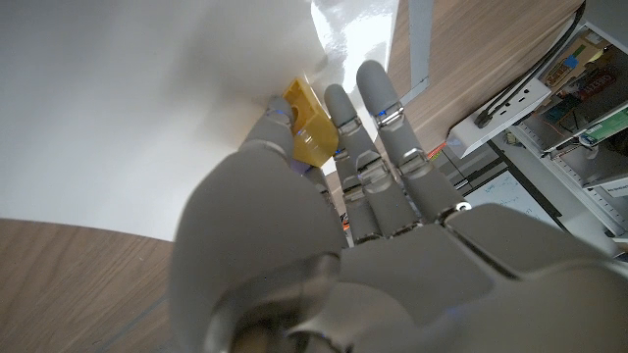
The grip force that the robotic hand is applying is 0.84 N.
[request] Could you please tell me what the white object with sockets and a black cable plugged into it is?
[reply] It is a power strip.
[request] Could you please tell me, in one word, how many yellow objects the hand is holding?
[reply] One
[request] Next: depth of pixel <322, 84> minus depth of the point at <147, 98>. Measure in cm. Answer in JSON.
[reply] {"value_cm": 3.5}
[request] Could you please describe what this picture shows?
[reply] A grey robotic hand is holding a small yellow object above a white surface on a wooden tabletop, with a power strip and cluttered shelves in the background.
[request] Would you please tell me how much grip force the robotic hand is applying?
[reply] It is applying 0.84 N.
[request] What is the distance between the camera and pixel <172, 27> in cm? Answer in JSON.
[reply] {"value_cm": 8.2}
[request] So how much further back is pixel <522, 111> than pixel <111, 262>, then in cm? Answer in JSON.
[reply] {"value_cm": 16.1}
